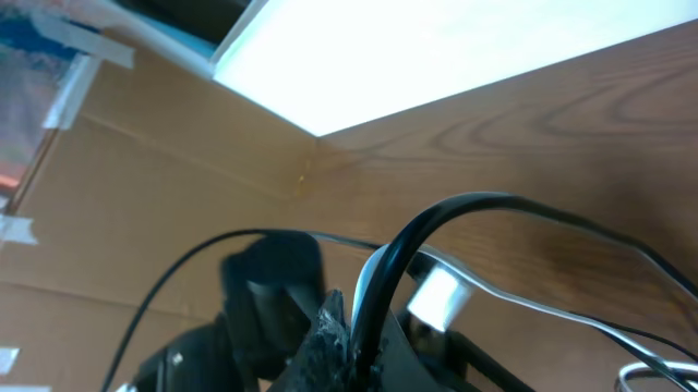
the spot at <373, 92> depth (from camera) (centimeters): 78
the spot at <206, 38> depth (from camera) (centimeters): 92
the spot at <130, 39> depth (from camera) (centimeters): 86
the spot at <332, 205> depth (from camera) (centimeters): 90
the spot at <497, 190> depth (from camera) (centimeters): 53
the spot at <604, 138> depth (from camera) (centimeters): 44
